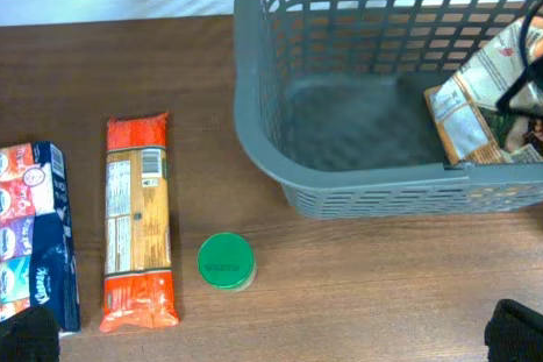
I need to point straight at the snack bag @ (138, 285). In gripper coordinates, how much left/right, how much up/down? left by 20.3 centimeters, then down by 24.9 centimeters
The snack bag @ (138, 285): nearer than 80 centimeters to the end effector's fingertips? yes
